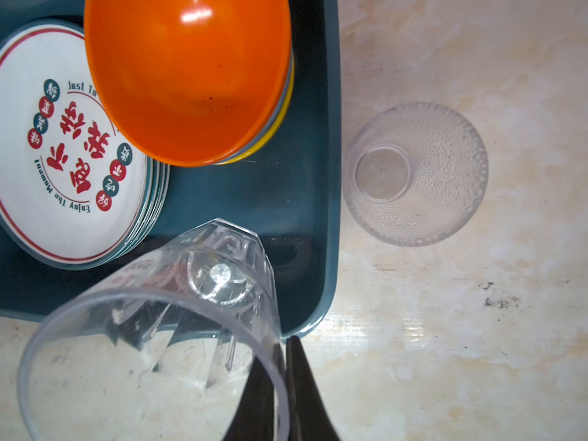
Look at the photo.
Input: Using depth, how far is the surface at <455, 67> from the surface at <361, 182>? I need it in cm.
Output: The segment joining the surface at <455, 67> and the surface at <361, 182> has a length of 10.6 cm.
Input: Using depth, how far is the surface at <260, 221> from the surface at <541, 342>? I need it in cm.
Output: The segment joining the surface at <260, 221> and the surface at <541, 342> has a length of 25.4 cm.
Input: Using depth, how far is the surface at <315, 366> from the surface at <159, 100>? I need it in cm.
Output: The segment joining the surface at <315, 366> and the surface at <159, 100> has a length of 25.6 cm.
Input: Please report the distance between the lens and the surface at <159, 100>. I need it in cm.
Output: The surface at <159, 100> sits 14.5 cm from the camera.
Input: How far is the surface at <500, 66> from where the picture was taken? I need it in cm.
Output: The surface at <500, 66> is at a depth of 18.9 cm.
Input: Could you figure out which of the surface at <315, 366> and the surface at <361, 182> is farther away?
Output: When the surface at <315, 366> and the surface at <361, 182> are compared by camera distance, the farther is the surface at <315, 366>.
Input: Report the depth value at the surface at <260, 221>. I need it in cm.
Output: Seen from the camera, the surface at <260, 221> lies at a depth of 23.3 cm.
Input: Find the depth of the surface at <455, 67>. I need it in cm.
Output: Measured from the camera, the surface at <455, 67> is 19.3 cm away.
